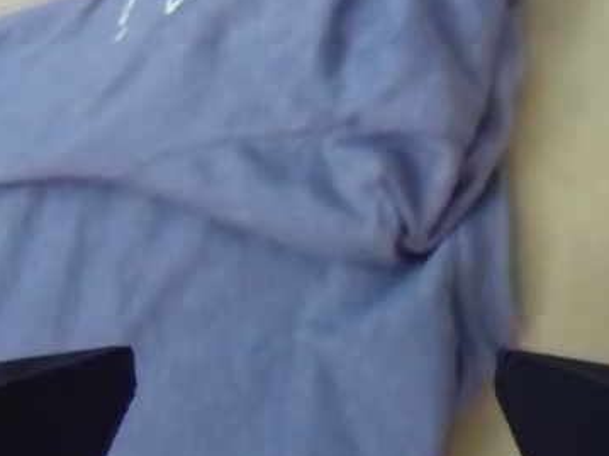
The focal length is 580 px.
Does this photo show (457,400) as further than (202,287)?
No

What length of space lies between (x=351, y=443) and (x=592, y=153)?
13.0 centimetres

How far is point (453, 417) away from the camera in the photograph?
0.17 m

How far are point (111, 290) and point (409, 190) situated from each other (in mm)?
131

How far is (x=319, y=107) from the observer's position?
19.4cm

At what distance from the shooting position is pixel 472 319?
174mm

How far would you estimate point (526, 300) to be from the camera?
0.18 meters

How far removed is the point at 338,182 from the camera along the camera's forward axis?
0.18 meters

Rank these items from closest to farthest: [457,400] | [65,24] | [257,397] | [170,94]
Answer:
[457,400]
[257,397]
[170,94]
[65,24]

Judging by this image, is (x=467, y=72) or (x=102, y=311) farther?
(x=102, y=311)

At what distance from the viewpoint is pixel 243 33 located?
0.736 feet

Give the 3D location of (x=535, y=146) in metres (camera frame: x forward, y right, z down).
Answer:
(0.196, 0.083, -0.029)

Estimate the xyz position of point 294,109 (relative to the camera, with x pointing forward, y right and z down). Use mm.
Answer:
(201, -4, -41)

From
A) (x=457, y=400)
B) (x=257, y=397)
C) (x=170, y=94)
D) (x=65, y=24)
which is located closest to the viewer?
(x=457, y=400)

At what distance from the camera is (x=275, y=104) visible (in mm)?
206

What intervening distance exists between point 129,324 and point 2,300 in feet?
0.26

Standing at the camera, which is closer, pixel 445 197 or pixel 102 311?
pixel 445 197

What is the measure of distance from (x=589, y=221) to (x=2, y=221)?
0.26 metres

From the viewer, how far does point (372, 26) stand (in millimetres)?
186

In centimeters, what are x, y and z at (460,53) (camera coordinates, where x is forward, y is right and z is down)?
(18.1, 5.1, -5.7)

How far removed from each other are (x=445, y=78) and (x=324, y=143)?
0.04 meters

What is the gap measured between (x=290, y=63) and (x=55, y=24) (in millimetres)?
173

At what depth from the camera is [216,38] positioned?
9.03 inches
